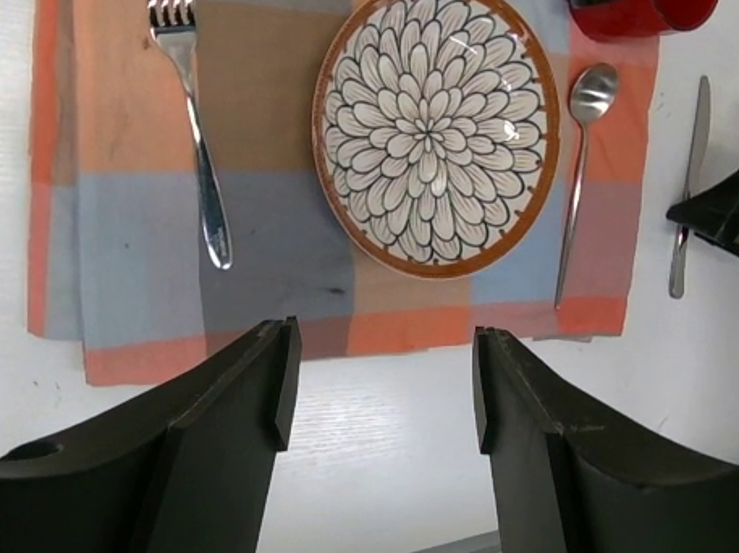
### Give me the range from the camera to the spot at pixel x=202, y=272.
40.8 cm

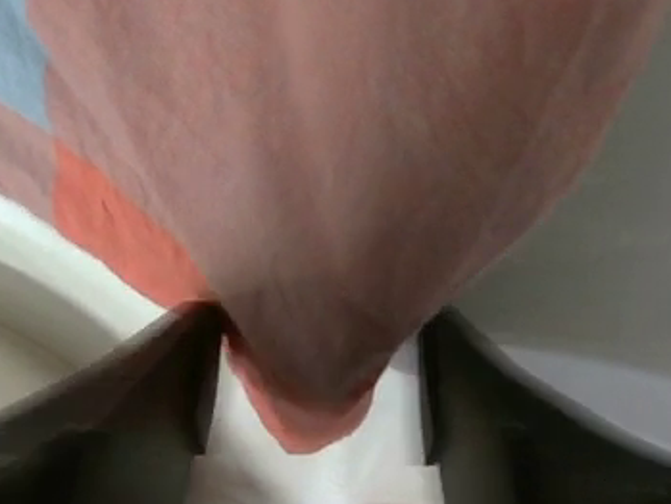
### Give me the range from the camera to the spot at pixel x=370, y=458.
20.2 cm

